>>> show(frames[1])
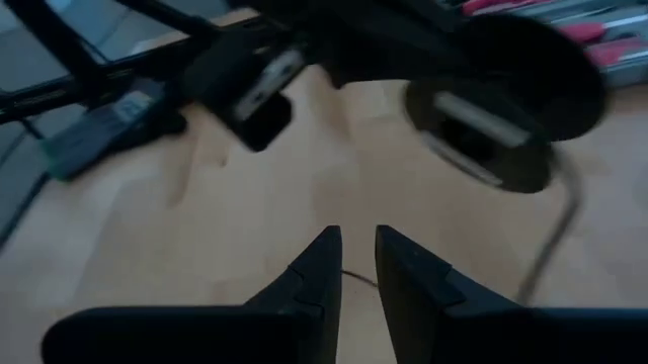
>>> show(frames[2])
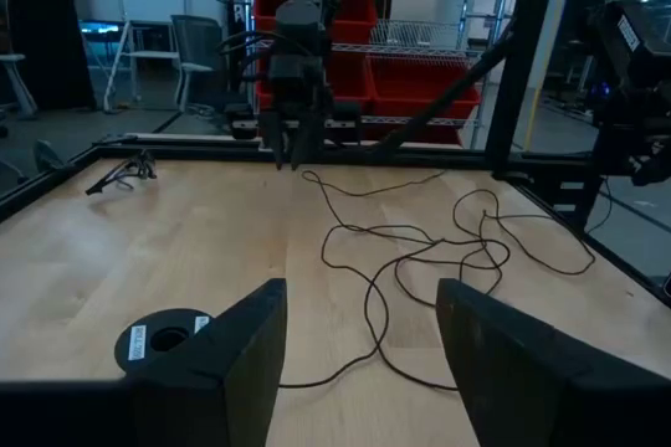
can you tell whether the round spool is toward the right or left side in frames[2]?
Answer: Left.
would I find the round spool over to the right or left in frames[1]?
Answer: Right.
